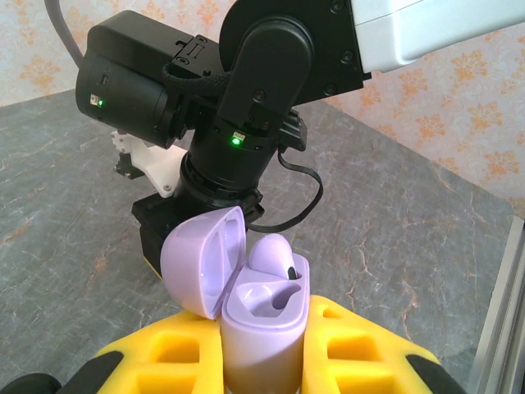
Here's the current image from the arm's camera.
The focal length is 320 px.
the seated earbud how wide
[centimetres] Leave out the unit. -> 1.2
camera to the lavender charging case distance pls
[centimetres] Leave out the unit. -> 8.1
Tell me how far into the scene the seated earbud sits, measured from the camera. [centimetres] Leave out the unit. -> 9.0
